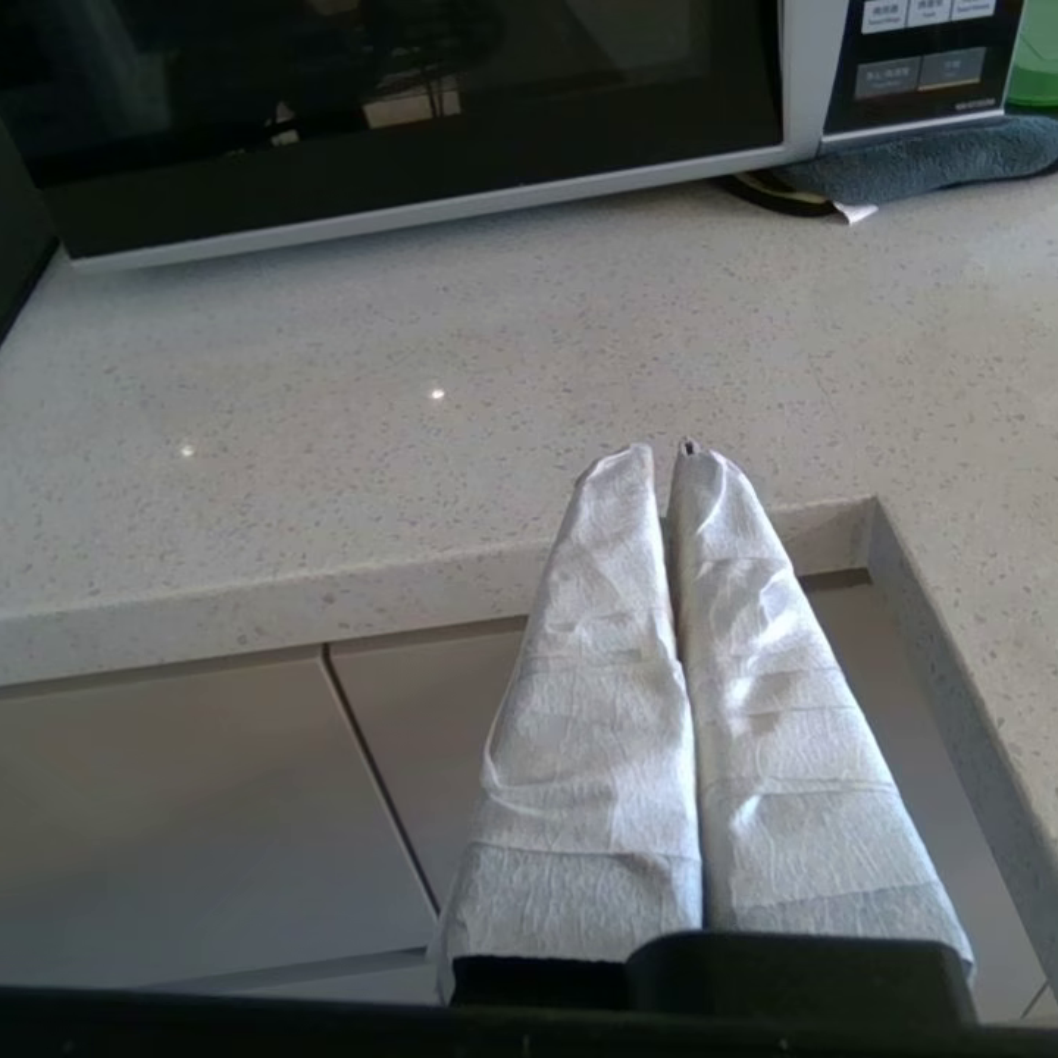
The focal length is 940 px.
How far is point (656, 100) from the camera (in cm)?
44.5
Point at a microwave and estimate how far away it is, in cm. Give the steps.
Location: (231, 127)
Opposite edges: (11, 134), (892, 134)
Size in pixels = 892 - 11 = 881 px
Physical size ~ 41.9 cm
Distance = focal length * physical size / size in pixels = 940 * 41.9 / 881 = 44.7 cm
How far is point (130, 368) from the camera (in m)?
0.453
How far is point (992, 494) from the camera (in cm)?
32.6
